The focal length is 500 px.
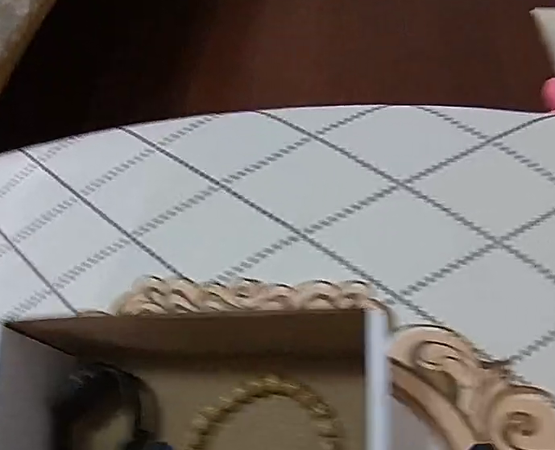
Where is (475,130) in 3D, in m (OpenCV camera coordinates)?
(0.119, -0.062, 0.287)

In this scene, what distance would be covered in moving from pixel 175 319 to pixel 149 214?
0.411ft

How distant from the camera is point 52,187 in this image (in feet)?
1.134

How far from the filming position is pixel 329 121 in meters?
0.312

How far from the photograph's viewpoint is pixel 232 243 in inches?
11.21

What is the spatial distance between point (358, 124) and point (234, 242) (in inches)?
4.21

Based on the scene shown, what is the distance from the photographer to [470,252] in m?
0.251

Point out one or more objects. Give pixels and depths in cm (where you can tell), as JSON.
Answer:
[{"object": "table", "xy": [403, 195], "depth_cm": 27.6}, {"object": "black bracelet", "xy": [101, 436]}]

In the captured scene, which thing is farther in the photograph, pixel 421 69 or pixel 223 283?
pixel 421 69

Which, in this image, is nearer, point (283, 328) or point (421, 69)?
point (283, 328)

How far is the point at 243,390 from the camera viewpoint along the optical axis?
23.3 cm

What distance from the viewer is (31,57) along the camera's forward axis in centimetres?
126.3

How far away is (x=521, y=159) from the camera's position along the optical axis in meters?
0.271

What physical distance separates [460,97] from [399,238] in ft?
2.348

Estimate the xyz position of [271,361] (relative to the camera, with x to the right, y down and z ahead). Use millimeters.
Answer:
(-3, 67, 239)

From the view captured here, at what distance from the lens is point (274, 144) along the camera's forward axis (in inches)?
12.30

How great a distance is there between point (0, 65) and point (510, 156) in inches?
25.48

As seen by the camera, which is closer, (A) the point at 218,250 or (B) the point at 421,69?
(A) the point at 218,250
